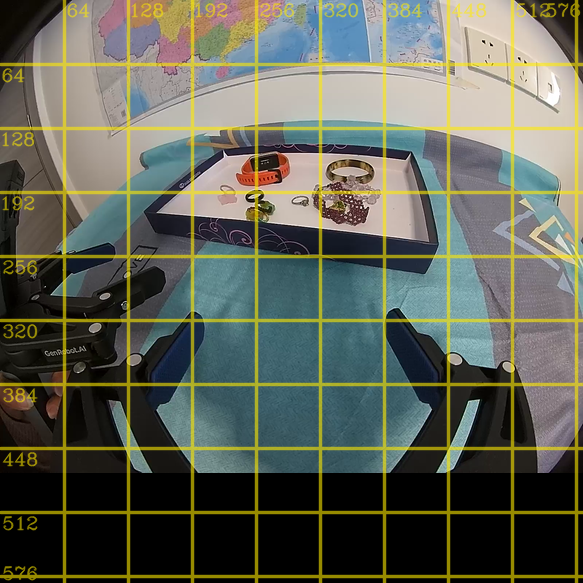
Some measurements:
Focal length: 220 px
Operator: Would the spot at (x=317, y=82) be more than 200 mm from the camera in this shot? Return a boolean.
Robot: true
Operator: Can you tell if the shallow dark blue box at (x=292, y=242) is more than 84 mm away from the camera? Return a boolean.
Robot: true
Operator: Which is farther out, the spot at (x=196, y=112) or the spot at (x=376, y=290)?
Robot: The spot at (x=196, y=112), by depth.
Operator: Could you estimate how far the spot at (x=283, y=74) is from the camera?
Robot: 305 mm, roughly.
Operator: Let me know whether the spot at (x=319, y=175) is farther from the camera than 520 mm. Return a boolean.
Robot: false
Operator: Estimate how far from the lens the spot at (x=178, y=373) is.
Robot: 74 mm from the camera.
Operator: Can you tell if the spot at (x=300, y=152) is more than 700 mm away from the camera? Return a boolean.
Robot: false
